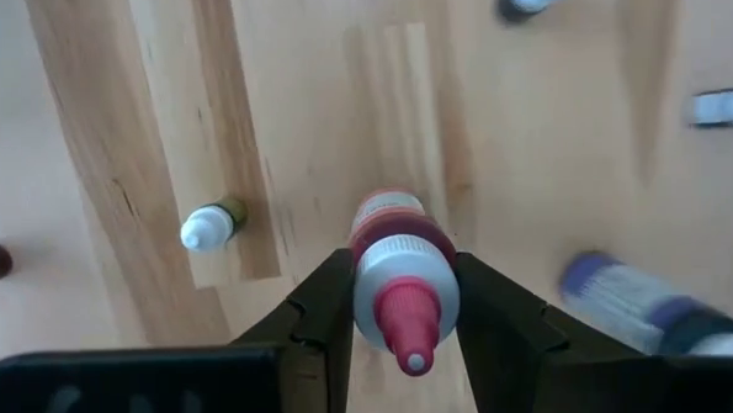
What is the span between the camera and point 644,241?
216mm

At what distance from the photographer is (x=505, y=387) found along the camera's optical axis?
0.232ft

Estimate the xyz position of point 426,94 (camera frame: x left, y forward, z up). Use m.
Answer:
(-0.030, 0.197, 0.056)

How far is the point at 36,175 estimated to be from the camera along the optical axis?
195 millimetres

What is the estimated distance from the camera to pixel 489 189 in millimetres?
207

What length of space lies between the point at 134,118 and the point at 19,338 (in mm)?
130

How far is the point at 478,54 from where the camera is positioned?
19.5cm

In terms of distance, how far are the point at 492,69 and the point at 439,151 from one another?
0.157 feet

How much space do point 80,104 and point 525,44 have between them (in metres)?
0.22

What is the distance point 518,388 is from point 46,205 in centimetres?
22.7

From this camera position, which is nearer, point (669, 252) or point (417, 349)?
point (417, 349)

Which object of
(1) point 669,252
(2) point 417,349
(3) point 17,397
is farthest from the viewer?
(1) point 669,252

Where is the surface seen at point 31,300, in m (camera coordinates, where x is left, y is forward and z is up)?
(0.170, 0.206, -0.047)

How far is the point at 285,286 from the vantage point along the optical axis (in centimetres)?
21.1

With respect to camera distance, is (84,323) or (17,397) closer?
(17,397)

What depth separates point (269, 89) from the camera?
194 millimetres

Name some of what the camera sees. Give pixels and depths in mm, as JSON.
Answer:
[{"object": "pink-red food coloring bottle", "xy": [402, 269], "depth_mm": 87}]

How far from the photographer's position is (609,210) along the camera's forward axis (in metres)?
0.21
